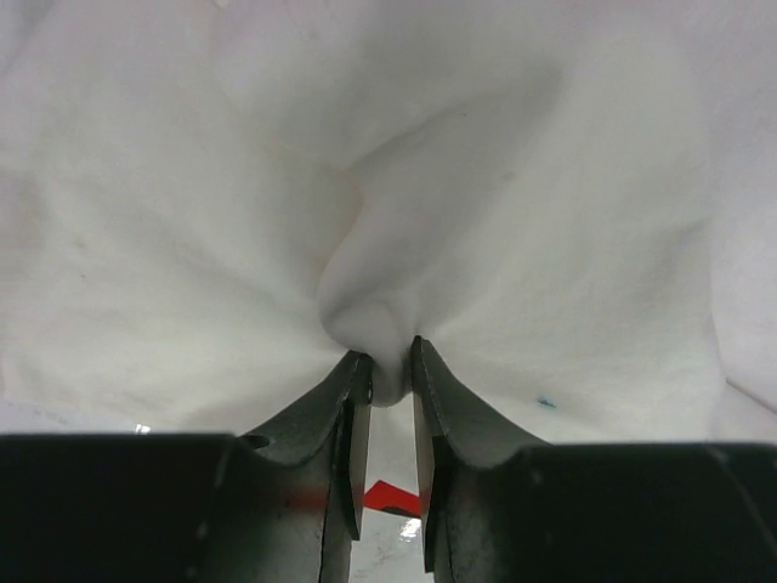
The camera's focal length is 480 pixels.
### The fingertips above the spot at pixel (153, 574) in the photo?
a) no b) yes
b)

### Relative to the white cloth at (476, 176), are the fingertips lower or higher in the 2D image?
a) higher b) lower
b)

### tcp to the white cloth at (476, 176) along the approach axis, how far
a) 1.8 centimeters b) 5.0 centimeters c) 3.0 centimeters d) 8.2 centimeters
c)

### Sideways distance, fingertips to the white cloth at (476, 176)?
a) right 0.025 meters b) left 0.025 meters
a)

